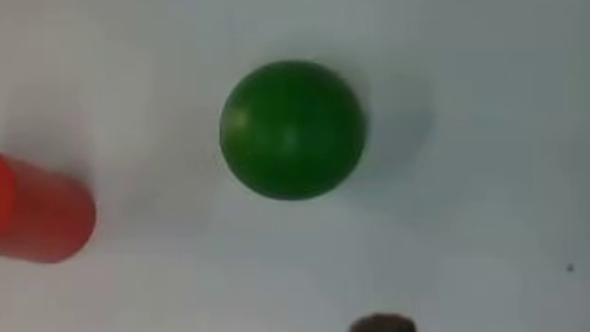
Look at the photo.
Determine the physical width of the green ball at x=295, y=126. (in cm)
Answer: I'd estimate 4.4 cm.
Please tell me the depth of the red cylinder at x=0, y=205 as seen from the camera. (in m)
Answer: The depth is 0.319 m.
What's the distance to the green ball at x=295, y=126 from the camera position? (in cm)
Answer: Looks like 34.3 cm.
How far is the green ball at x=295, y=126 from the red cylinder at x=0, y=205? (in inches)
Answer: The distance is about 3.2 in.
